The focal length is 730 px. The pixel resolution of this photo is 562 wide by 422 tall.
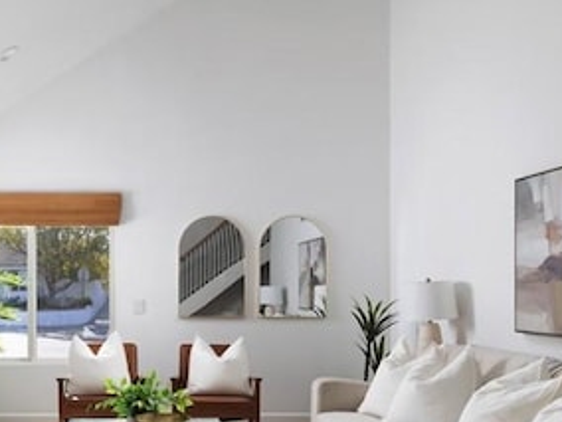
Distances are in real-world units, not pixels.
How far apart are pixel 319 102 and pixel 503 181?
229 centimetres

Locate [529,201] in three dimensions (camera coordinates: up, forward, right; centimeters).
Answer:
(4, 432, 132)

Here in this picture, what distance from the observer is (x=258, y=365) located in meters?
6.32

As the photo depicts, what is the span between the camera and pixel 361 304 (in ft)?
21.3

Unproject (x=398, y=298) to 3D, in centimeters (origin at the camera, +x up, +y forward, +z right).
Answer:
(-73, 625, 94)

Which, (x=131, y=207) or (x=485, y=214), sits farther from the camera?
(x=131, y=207)

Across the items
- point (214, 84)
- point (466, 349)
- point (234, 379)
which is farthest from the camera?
point (214, 84)

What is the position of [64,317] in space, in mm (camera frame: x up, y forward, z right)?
(-937, 6148, -1902)

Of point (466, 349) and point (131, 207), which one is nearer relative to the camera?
point (466, 349)

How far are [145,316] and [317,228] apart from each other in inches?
66.0

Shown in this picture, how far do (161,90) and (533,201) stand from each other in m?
3.34

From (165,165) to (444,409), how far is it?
10.9 feet

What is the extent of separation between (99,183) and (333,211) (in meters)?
2.04

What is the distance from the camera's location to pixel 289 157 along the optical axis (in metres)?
6.52

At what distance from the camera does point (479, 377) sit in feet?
13.8

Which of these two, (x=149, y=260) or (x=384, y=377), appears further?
(x=149, y=260)

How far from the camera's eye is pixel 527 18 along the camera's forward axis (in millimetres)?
4482

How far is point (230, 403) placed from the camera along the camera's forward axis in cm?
521

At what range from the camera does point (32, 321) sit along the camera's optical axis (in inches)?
239

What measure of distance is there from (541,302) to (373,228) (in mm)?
2498

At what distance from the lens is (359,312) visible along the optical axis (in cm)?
628

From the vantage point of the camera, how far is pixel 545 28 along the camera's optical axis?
14.1 feet

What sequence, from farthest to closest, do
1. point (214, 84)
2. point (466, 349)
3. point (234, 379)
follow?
point (214, 84) > point (234, 379) > point (466, 349)
